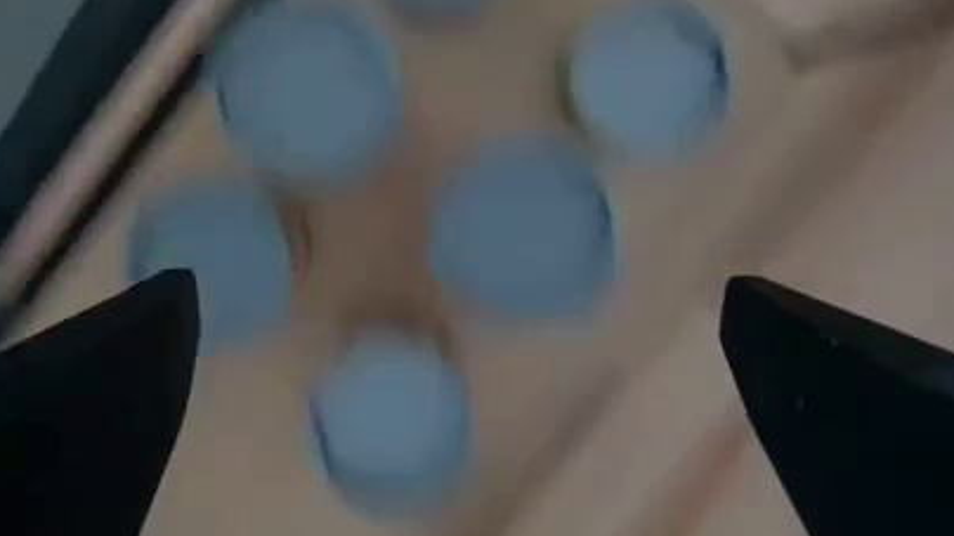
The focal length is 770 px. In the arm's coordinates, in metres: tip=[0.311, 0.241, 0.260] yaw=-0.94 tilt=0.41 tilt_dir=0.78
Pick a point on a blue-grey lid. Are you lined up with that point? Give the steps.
Blue-grey lid: pixel (523, 239)
Spot straight below the gripper: (470, 269)
Offset right in the picture ≈ 0.017 m
Offset up in the picture ≈ 0.010 m
Picture right, in the arm's axes = (cos(yaw), sin(yaw)) = (cos(-0.94), sin(-0.94)) = (0.590, -0.808)
Picture up, in the arm's axes = (-sin(yaw), cos(yaw)) = (0.808, 0.590)
Move = offset right * picture right + offset up * picture up = 0.017 * (0.590, -0.808) + 0.010 * (0.808, 0.590) = (0.018, -0.008) m
New position = tip + move = (0.311, 0.241) + (0.018, -0.008) = (0.329, 0.233) m
Length of the move = sqrt(0.018^2 + (-0.008)^2) = 0.01970 m
Lined up (within 0.02 m)? 0.01970 < 0.02, so yes
